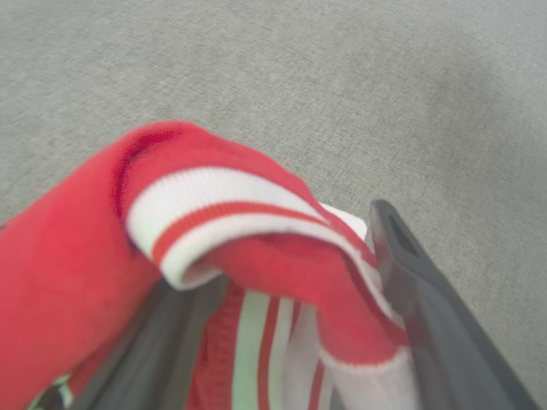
> camera to pixel [339, 17] distance pls
The image puts pixel [339, 17] at a depth of 257 millimetres.
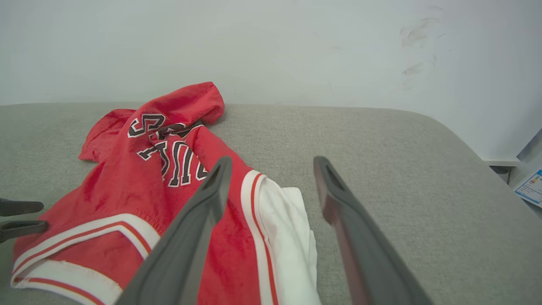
> camera to the garment seen at [127, 181] distance pls
The image puts the garment seen at [127, 181] at a depth of 198 millimetres.
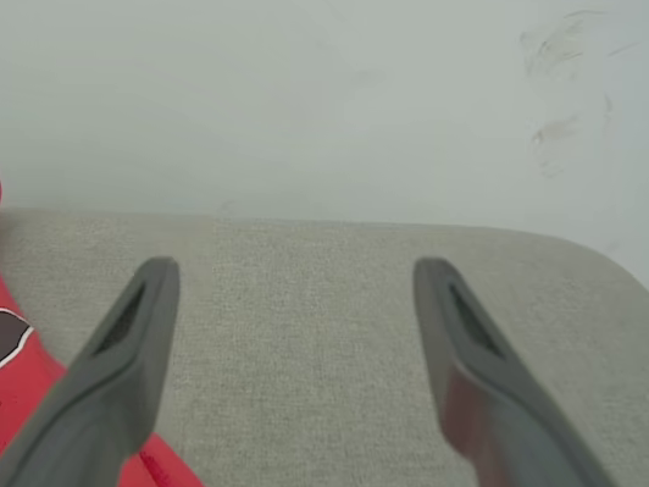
> camera to pixel [321, 288] distance pls
The image puts pixel [321, 288] at a depth of 386 millimetres.
